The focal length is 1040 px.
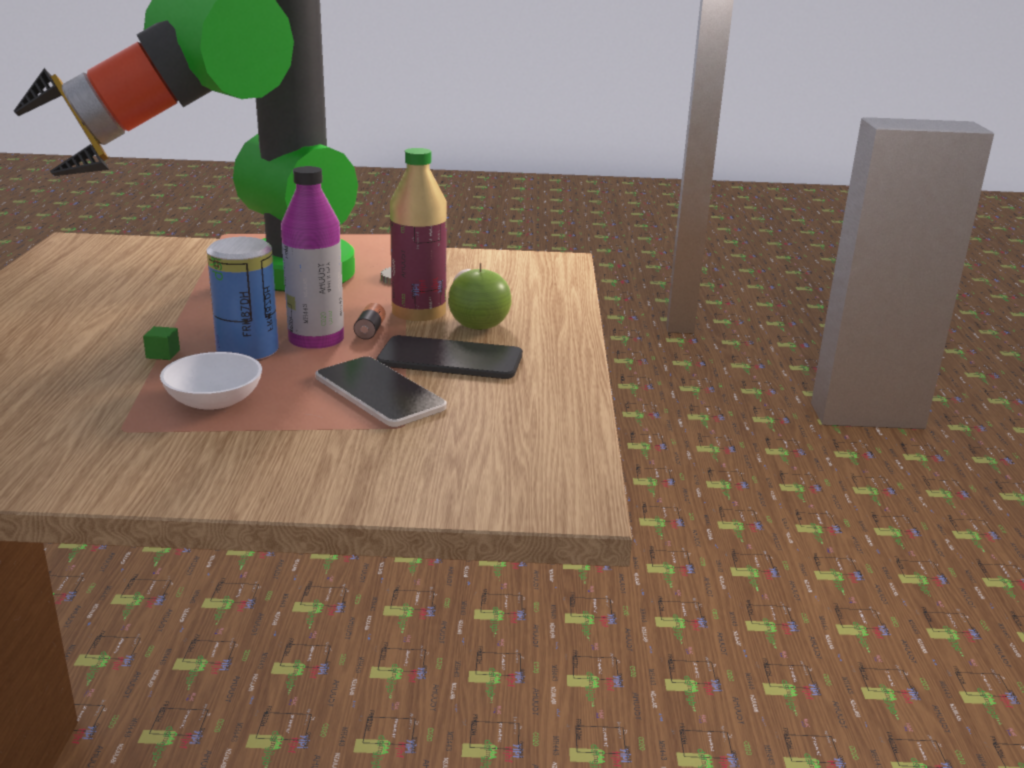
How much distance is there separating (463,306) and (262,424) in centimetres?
29.4

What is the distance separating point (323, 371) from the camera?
1078 mm

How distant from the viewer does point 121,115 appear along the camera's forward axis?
1059 millimetres

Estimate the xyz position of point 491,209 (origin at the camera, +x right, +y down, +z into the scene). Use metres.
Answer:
(-0.099, -0.844, 5.020)

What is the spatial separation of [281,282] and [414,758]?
98.1 centimetres

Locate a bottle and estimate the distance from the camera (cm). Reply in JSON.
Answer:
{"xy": [312, 265], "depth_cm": 110.8}

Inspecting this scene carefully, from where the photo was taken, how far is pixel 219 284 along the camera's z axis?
1071 mm

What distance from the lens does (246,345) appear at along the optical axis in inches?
43.19

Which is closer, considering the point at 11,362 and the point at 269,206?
the point at 11,362

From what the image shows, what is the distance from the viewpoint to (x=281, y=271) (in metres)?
1.29

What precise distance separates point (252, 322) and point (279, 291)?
0.22 m

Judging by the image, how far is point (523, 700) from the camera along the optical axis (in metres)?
2.00

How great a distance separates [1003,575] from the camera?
2.42 meters

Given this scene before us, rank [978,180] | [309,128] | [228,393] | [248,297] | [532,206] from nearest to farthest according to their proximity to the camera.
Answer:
[228,393] → [248,297] → [309,128] → [978,180] → [532,206]

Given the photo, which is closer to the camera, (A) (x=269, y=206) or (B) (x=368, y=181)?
(A) (x=269, y=206)

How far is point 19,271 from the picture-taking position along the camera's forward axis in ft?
4.39

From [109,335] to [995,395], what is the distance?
2.93 meters

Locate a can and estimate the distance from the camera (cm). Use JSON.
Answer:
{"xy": [243, 296], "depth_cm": 107.3}

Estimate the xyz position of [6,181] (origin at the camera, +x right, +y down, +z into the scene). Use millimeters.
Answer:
(-2525, -1011, 5183)
